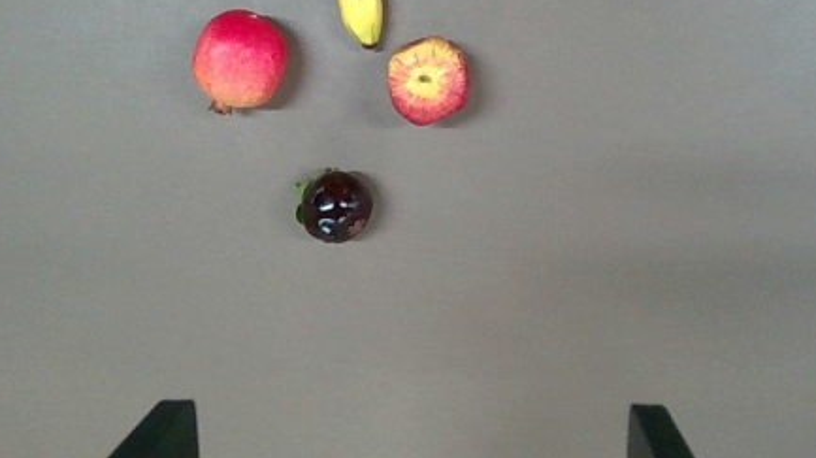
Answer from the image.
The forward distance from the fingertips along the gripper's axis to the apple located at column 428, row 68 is 413mm.
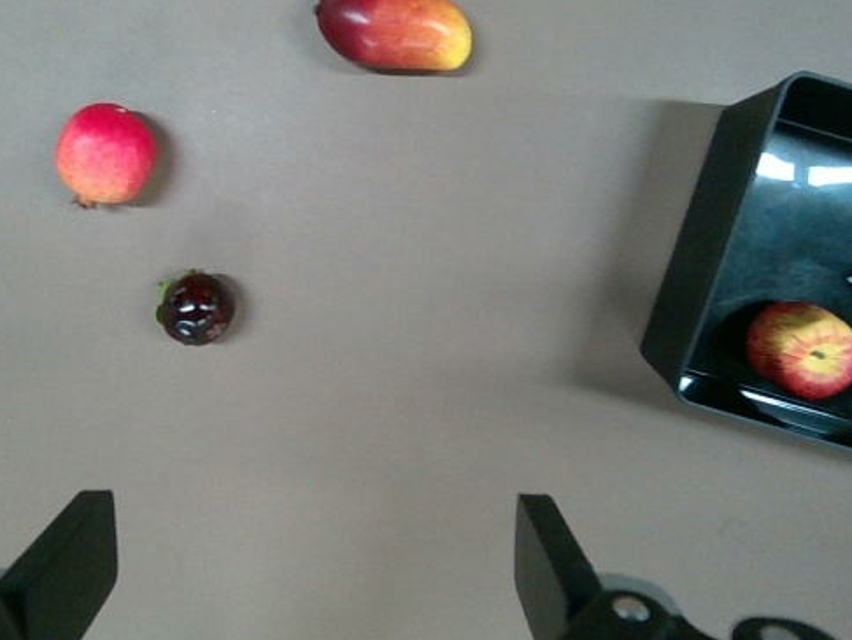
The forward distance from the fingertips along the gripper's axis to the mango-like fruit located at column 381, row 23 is 358mm.
